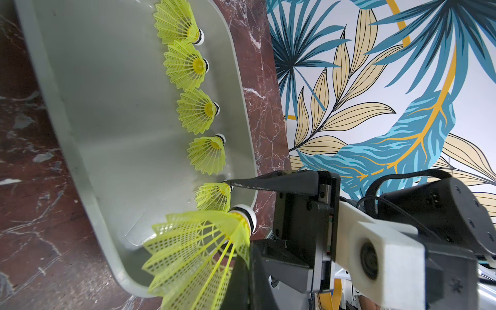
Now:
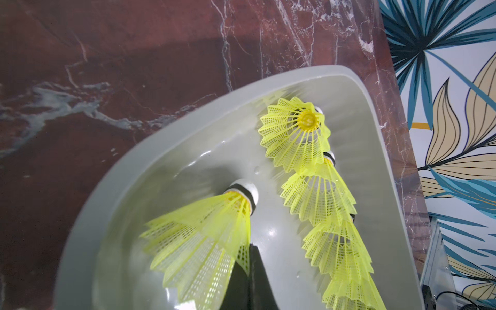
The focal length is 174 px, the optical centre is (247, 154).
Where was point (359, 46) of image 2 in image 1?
[248, 37]
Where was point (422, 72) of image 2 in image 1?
[292, 81]
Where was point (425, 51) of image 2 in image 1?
[293, 67]
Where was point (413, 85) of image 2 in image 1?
[288, 89]
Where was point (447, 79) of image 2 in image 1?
[303, 87]
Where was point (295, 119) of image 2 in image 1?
[181, 22]
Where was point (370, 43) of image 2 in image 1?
[258, 43]
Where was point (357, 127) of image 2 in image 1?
[224, 52]
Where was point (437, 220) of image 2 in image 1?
hidden
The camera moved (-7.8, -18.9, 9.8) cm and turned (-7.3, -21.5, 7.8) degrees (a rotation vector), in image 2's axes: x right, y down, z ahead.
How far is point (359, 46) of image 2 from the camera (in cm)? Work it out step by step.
In image 1: (248, 37)
Lens distortion: small, but non-square pixels can throw off triangulation
Estimated depth ≈ 32.3 cm
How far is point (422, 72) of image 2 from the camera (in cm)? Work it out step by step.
In image 1: (292, 81)
Lens distortion: small, but non-square pixels can throw off triangulation
Estimated depth ≈ 43.0 cm
